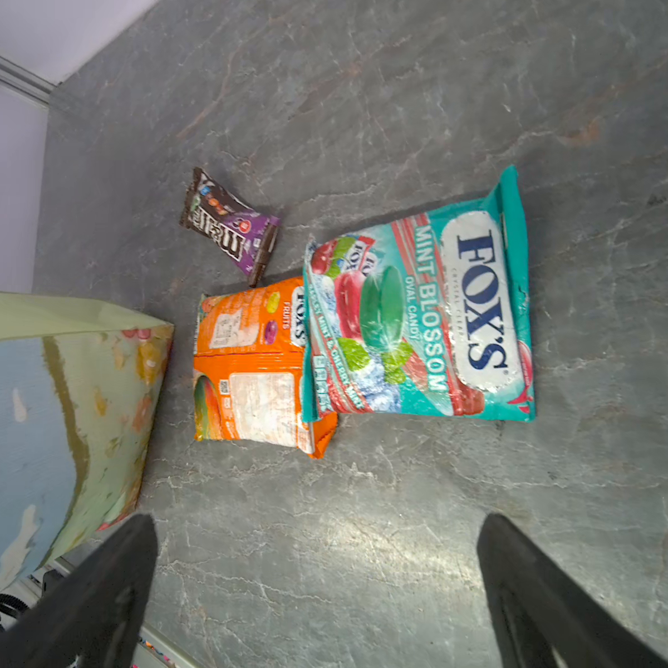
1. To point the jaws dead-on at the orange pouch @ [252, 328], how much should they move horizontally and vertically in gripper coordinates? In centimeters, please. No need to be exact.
Left by 5 cm and down by 5 cm.
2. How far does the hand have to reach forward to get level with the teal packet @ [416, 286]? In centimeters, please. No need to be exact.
~15 cm.
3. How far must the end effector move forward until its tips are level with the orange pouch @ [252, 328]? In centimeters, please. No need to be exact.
~20 cm.
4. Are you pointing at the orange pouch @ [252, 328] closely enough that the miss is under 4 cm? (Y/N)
N.
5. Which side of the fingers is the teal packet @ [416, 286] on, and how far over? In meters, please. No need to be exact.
Right by 0.06 m.
